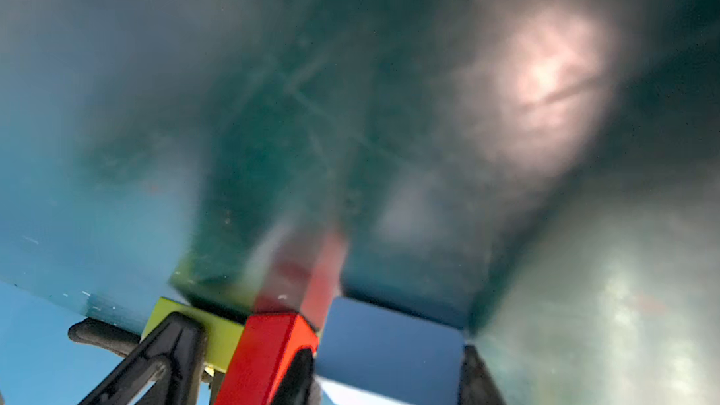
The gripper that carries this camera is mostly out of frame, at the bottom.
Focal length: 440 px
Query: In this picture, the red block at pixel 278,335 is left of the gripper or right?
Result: left
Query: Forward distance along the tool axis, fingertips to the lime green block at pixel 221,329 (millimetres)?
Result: 53 mm
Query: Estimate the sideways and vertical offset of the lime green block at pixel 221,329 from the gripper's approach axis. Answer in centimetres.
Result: left: 5.7 cm, down: 3.9 cm
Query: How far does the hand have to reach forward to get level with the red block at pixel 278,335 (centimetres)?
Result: 3.2 cm
